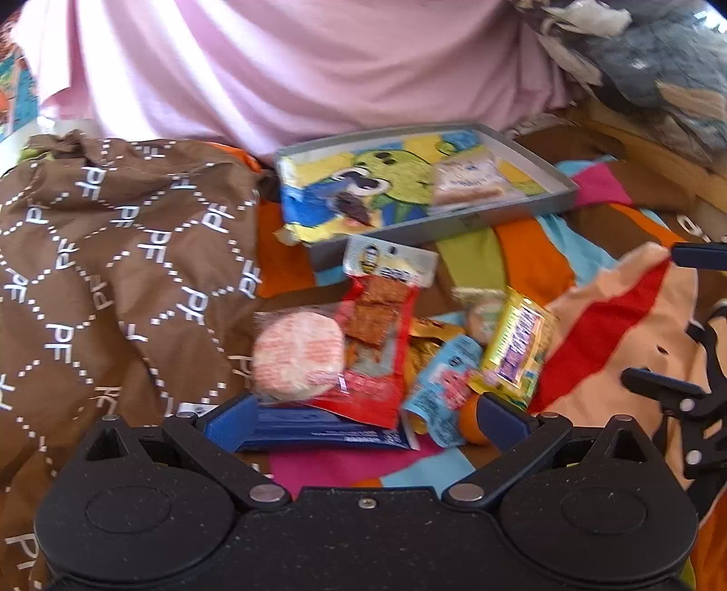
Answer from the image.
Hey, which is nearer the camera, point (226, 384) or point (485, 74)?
point (226, 384)
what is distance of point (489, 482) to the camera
approximately 6.2 centimeters
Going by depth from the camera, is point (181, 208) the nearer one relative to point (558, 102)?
yes
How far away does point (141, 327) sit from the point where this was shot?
approximately 21.2 centimeters
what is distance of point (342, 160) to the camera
approximately 47.3 centimeters
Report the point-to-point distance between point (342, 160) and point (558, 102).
approximately 45.5 centimeters
